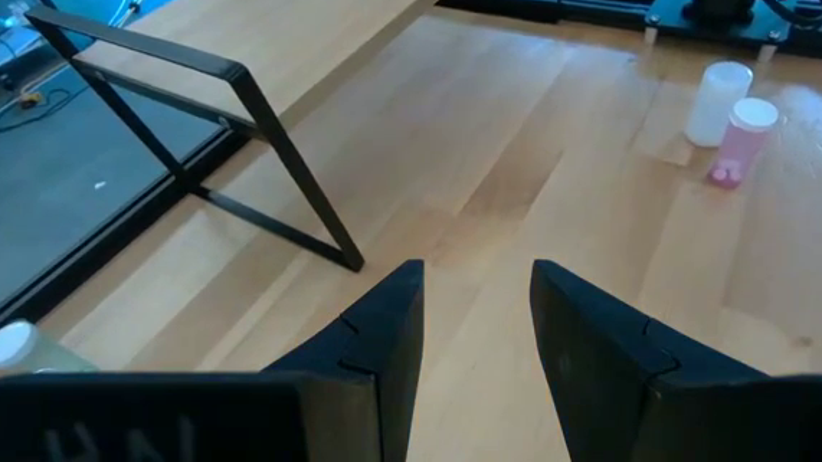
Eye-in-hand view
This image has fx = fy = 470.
hand-cam up/down offset from the gripper axis to the white bottle at (19, 349): 11 centimeters down
the white bottle at (19, 349) forward distance from tips along the tool axis: 13 centimeters
